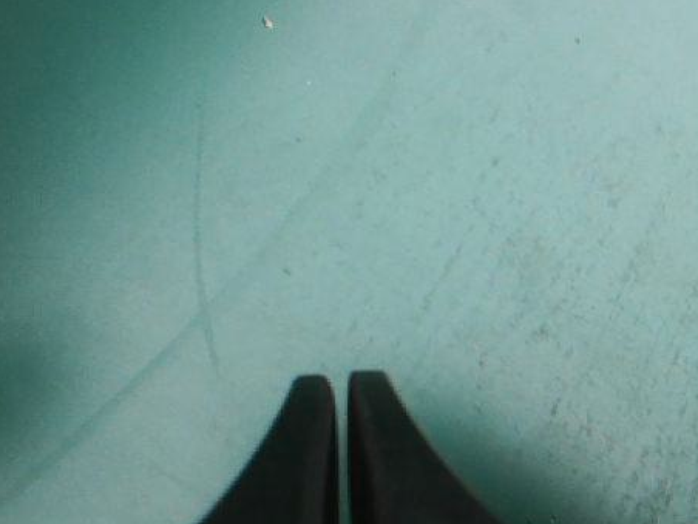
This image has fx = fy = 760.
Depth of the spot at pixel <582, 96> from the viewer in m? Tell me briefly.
0.376 metres, roughly.

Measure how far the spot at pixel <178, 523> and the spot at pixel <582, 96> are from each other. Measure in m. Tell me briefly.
Best guess: 0.267 metres.

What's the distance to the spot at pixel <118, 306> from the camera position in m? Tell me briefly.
Roughly 0.256 metres from the viewpoint.

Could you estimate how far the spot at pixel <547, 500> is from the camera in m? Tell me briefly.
Approximately 0.341 metres.

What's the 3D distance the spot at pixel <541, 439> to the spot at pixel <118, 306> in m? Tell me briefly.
Looks like 0.194 metres.

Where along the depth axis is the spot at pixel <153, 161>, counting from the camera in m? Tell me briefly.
Roughly 0.266 metres.

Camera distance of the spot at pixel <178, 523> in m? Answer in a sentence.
It's 0.261 metres away.

